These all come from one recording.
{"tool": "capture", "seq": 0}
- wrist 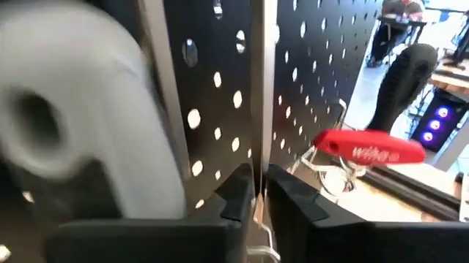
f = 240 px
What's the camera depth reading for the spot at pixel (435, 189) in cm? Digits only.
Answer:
52
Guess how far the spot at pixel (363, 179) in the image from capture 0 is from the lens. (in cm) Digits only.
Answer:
55
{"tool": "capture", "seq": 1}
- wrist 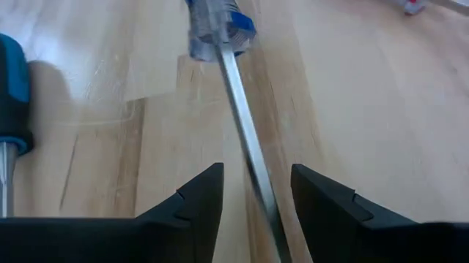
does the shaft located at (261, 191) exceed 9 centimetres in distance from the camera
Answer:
Yes
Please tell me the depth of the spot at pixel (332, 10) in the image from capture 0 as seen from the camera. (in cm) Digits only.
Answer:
14
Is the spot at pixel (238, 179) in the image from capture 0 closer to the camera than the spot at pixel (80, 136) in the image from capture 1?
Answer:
Yes
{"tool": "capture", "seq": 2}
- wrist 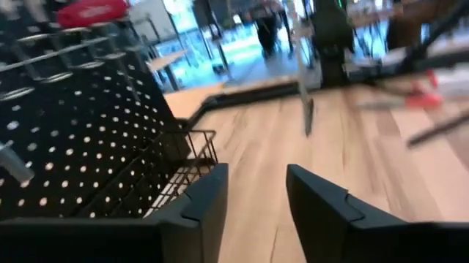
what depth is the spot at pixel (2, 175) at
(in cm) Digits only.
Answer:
21
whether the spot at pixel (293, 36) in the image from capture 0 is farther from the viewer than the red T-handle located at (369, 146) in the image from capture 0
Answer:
No
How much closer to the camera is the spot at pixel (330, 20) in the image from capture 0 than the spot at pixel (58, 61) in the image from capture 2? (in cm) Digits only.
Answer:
12
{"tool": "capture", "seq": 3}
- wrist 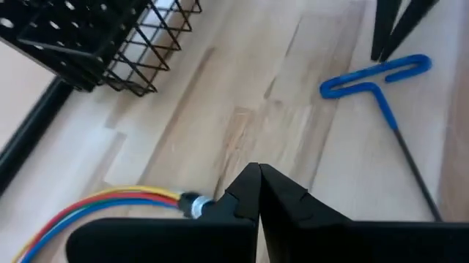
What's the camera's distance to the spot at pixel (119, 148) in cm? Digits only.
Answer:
25
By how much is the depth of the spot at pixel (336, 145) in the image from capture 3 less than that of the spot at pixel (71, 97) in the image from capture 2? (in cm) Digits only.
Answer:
10
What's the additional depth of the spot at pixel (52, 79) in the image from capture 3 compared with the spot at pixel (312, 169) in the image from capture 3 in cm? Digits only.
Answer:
16
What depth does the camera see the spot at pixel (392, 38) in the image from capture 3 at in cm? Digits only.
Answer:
14
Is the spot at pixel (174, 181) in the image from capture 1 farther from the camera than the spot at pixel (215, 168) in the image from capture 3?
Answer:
No
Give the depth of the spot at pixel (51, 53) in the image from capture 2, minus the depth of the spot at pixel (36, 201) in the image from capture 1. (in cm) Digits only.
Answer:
10
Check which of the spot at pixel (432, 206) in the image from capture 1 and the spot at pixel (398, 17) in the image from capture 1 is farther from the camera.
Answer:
spot at pixel (398, 17) in the image from capture 1
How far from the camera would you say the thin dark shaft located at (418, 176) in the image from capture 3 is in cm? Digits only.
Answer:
15
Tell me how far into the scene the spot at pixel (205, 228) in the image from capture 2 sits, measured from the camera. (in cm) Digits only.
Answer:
6
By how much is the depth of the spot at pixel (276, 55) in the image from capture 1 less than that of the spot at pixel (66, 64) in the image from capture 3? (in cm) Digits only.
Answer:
8
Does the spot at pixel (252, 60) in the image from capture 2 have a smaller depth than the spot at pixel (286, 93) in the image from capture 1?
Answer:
No
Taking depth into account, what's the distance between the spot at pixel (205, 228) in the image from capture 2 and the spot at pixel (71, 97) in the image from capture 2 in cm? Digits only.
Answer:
29
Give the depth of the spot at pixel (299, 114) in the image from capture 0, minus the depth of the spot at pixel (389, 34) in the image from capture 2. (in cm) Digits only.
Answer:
-188
